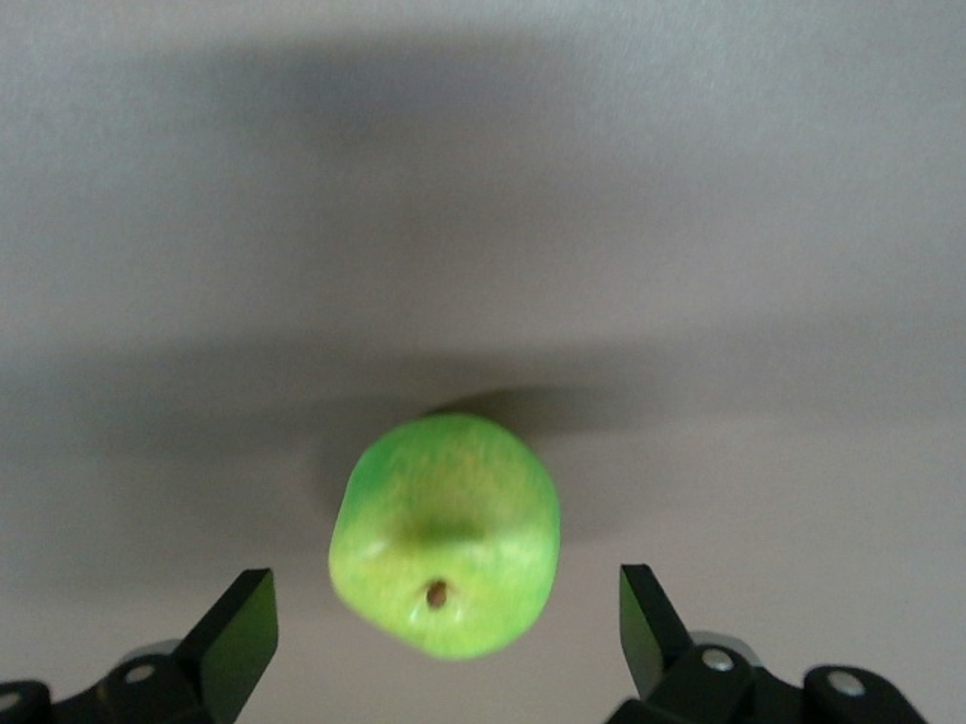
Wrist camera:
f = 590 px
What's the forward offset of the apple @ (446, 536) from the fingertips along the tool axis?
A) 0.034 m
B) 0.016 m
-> B
